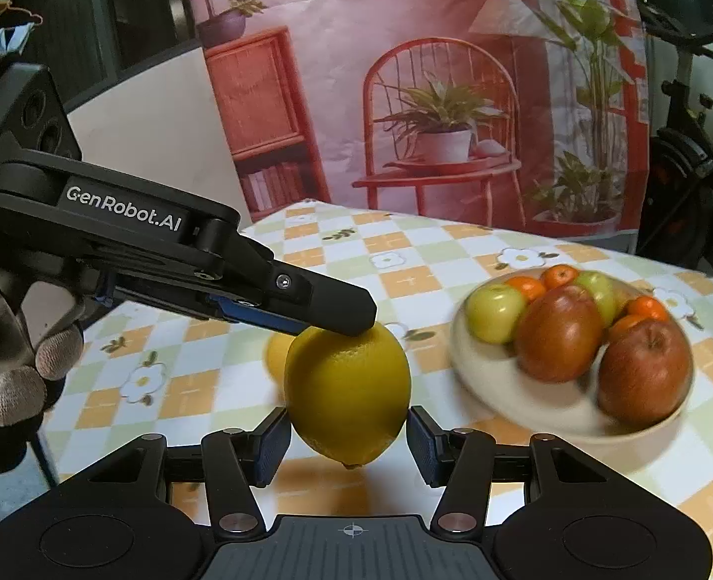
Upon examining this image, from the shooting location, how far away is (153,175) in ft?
3.65

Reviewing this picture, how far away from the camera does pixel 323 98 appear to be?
0.79m

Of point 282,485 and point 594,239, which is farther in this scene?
point 594,239

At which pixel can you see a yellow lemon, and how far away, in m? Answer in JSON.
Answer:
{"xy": [349, 394], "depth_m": 0.122}

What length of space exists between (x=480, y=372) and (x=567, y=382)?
0.06m

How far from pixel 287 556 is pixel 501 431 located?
0.638 ft

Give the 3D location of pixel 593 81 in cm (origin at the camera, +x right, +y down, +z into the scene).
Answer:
(66.0, -60.7, 76.7)

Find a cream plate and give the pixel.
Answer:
[486,387]

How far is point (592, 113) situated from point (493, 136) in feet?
1.12

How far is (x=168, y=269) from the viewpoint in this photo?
9.8 cm

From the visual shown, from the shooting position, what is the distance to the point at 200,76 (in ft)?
3.18

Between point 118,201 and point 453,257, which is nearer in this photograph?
point 118,201

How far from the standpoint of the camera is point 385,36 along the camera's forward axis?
2.377ft

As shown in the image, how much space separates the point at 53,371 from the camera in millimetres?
107

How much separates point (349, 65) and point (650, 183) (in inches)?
40.81

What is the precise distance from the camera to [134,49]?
39.10 inches

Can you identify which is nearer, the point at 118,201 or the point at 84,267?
the point at 118,201

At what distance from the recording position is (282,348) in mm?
242

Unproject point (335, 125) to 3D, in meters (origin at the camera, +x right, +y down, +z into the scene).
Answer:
(-0.048, -0.394, 0.829)
